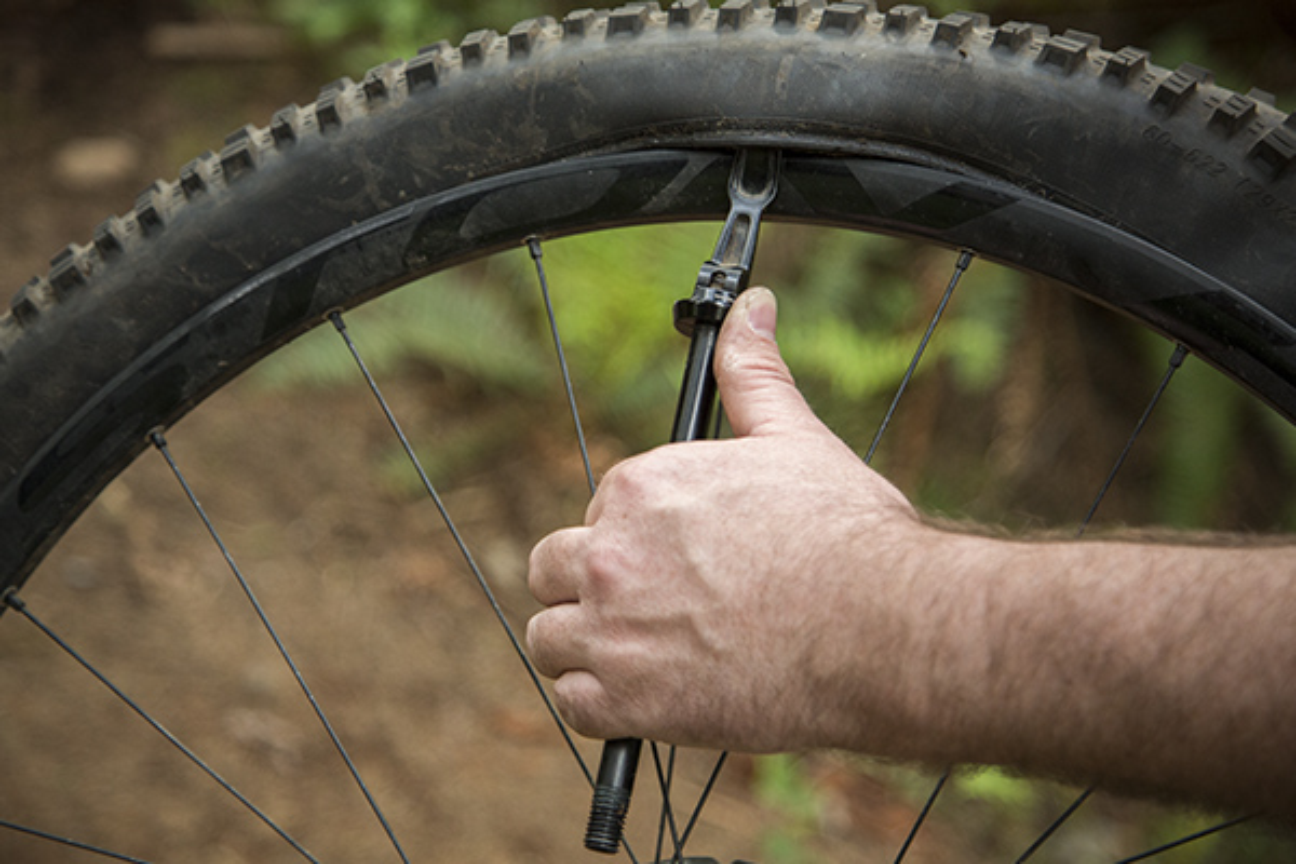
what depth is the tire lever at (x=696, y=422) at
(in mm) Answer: The tire lever at (x=696, y=422) has a depth from the camera of 528 mm.
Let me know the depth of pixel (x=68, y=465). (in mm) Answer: From where the picture was taken, pixel (x=68, y=465) is about 578 mm away.
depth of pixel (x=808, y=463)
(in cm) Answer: Pixel (x=808, y=463) lies at roughly 49.0 cm from the camera.
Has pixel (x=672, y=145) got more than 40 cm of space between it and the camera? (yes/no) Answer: yes
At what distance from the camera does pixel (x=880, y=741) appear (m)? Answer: Along the camera's viewing axis, pixel (x=880, y=741) is 0.456 m out.
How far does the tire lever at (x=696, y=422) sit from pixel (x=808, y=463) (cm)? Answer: From pixel (x=808, y=463) to the tire lever at (x=696, y=422) it is 5.1 cm.
